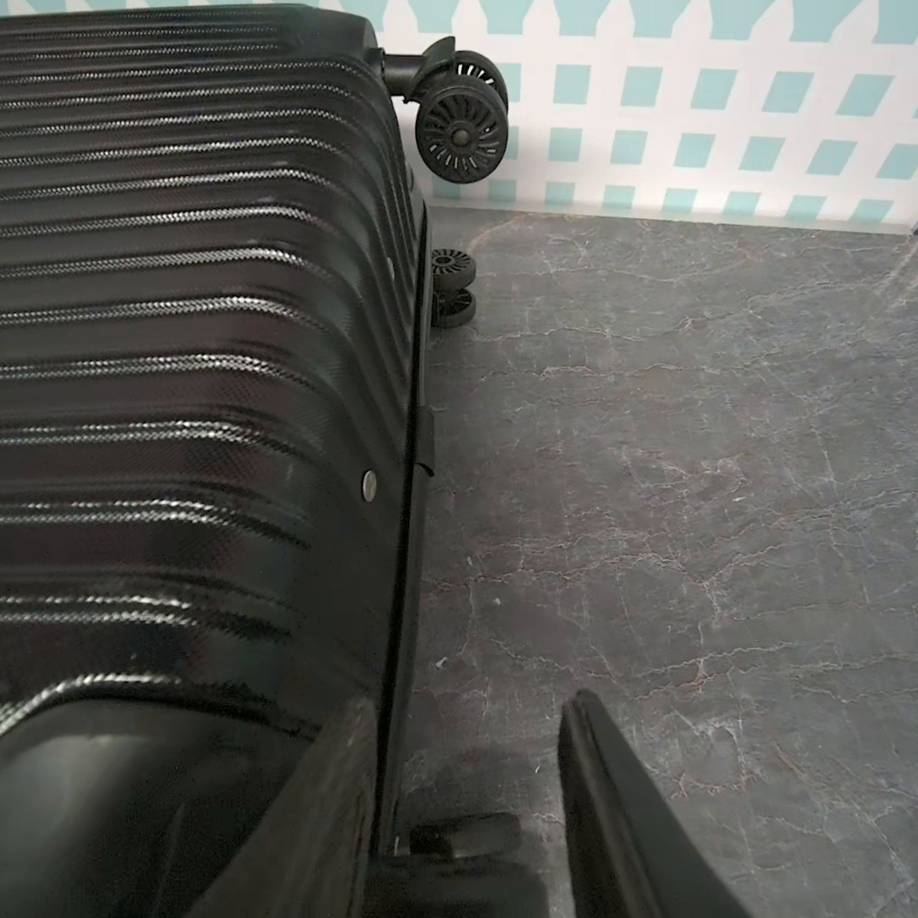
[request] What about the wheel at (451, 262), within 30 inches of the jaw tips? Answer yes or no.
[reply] Yes.
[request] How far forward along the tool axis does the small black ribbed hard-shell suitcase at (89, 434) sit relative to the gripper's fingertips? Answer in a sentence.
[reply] Ignoring sideways offset, the small black ribbed hard-shell suitcase at (89, 434) is ahead of the fingertips along the approach axis by 41 millimeters.
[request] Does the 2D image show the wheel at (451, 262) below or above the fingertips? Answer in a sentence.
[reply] In the 2D image, the wheel at (451, 262) is above the fingertips.
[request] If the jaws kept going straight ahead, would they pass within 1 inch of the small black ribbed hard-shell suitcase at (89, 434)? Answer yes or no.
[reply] No.
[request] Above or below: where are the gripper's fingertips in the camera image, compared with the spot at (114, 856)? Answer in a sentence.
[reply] In the camera image, the gripper's fingertips are above the spot at (114, 856).
